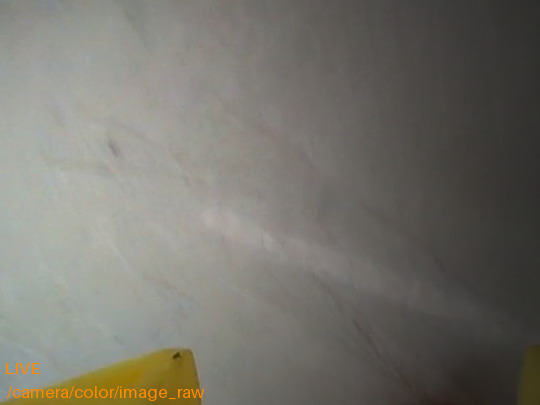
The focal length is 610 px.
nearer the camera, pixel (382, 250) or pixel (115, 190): pixel (382, 250)
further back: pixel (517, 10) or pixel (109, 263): pixel (109, 263)
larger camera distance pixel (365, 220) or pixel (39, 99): pixel (39, 99)
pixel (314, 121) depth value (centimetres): 15.3
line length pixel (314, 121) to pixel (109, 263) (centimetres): 8.5
